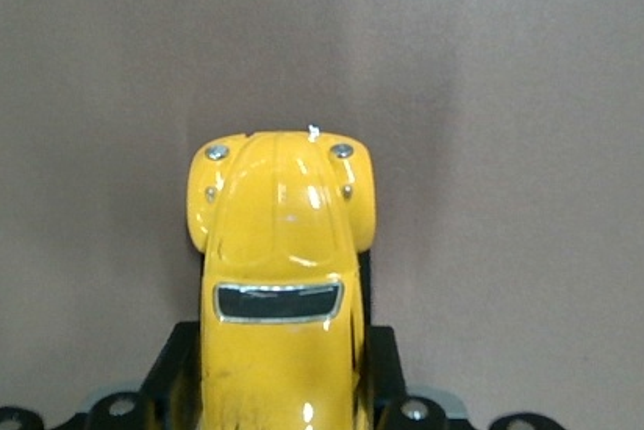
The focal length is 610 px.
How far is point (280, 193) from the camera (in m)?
0.136
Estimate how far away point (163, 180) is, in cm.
16.4
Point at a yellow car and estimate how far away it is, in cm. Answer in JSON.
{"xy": [280, 199], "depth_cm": 13.5}
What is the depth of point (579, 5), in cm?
16.3
